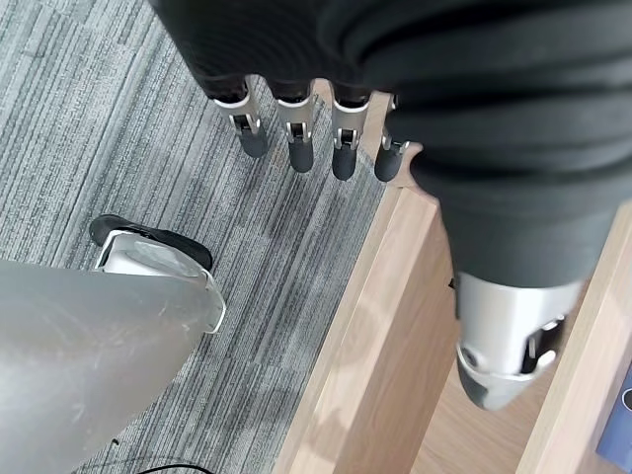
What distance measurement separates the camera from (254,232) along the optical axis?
59.1 cm

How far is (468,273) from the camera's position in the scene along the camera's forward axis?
0.201 ft

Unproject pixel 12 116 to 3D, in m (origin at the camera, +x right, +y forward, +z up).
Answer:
(-0.445, 0.438, 0.198)

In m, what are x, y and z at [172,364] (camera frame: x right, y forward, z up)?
(-0.093, 0.191, -0.069)

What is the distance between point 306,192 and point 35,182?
427 mm

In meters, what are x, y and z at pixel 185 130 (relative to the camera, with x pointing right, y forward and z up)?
(-0.231, 0.521, 0.207)

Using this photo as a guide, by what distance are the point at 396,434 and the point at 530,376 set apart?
77.9 centimetres

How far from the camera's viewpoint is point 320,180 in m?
0.626

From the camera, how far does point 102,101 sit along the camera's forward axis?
0.475 meters

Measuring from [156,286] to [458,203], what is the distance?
0.193 metres

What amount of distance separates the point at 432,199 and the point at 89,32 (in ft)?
2.143

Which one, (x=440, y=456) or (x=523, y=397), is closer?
(x=523, y=397)

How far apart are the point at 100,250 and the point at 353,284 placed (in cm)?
45.9

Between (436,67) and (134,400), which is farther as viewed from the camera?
(134,400)

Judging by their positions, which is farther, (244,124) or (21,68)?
(21,68)

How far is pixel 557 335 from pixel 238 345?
614mm

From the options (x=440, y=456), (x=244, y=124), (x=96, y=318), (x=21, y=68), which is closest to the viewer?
(x=96, y=318)

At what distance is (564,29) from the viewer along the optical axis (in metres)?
0.036

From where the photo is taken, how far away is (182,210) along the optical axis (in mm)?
537

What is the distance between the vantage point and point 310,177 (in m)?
0.617

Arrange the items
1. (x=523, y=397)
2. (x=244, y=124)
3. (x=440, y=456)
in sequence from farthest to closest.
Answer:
(x=440, y=456) > (x=523, y=397) > (x=244, y=124)

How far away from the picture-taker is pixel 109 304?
14.3 centimetres

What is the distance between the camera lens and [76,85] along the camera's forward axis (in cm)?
46.1
